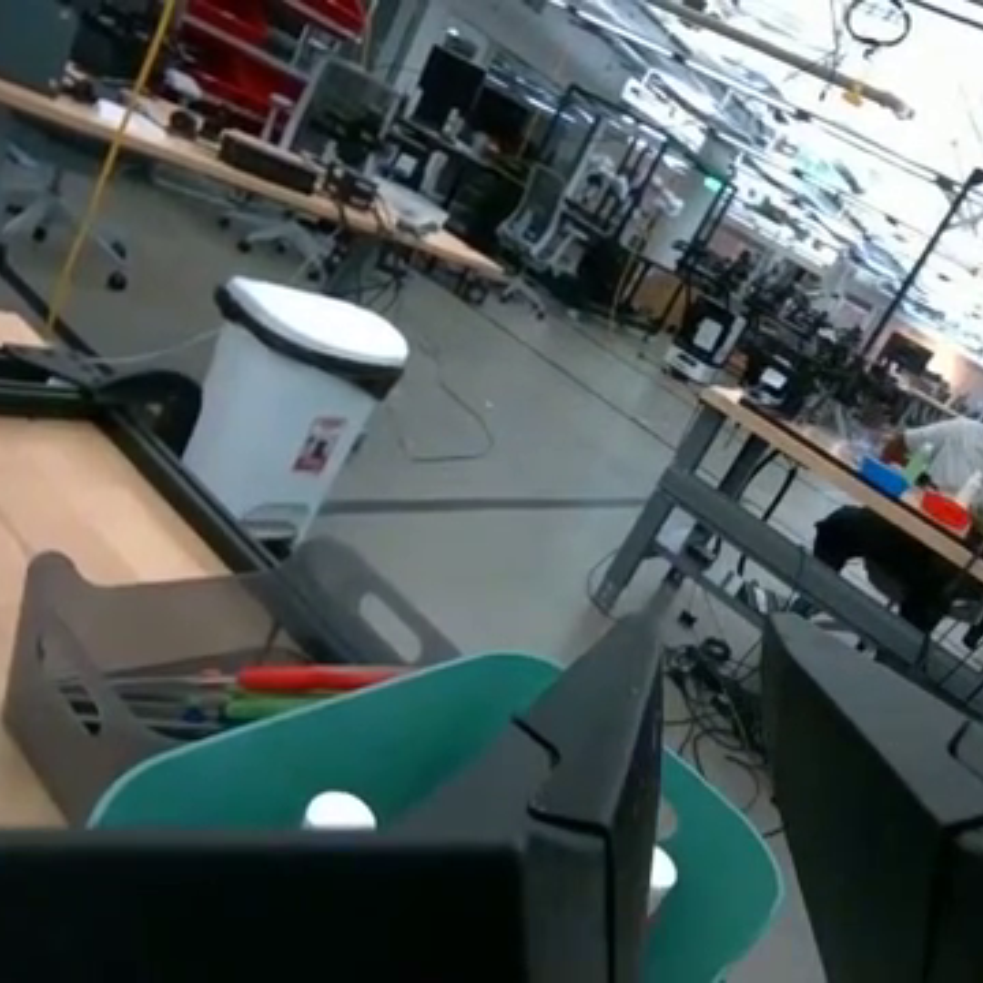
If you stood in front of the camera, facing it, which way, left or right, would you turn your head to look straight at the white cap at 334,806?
Right

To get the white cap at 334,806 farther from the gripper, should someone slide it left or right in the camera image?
Left

